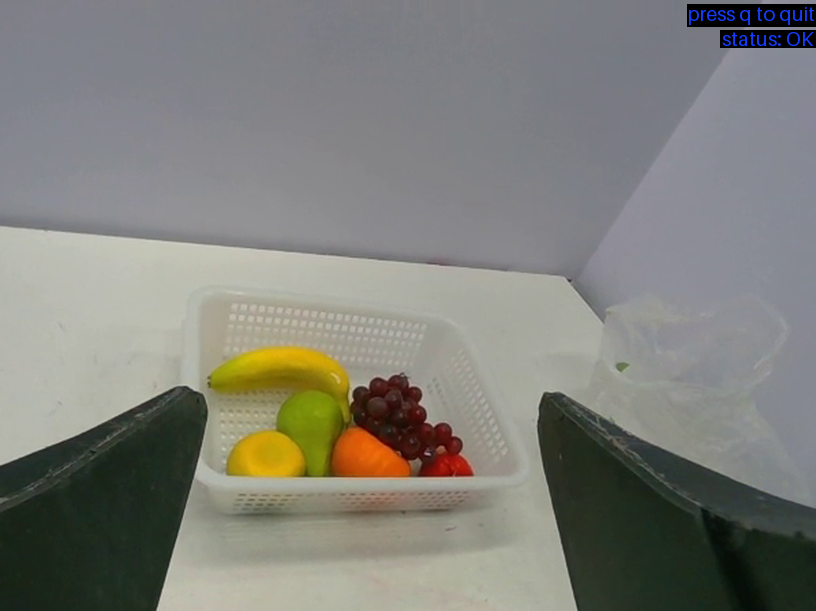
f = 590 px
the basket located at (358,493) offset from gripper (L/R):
25 millimeters to the left.
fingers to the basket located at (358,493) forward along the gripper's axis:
155 millimeters.
